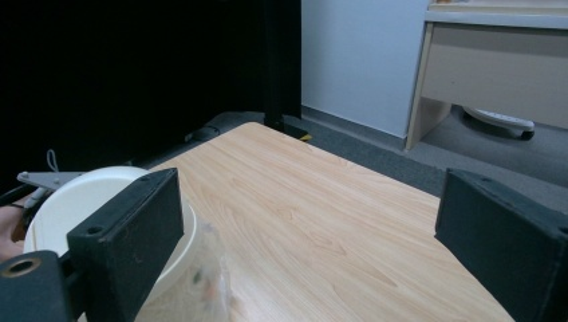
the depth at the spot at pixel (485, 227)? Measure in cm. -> The camera is separated from the spot at pixel (485, 227) by 7.6 centimetres.
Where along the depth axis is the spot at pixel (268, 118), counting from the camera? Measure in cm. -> The spot at pixel (268, 118) is at a depth of 178.5 centimetres.
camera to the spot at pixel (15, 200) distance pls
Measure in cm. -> Looking through the camera, the spot at pixel (15, 200) is about 35.1 centimetres away.
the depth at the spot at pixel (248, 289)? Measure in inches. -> The range from the camera to the spot at pixel (248, 289) is 14.1 inches.
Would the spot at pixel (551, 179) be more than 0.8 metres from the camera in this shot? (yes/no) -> Yes
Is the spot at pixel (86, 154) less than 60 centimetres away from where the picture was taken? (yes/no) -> No
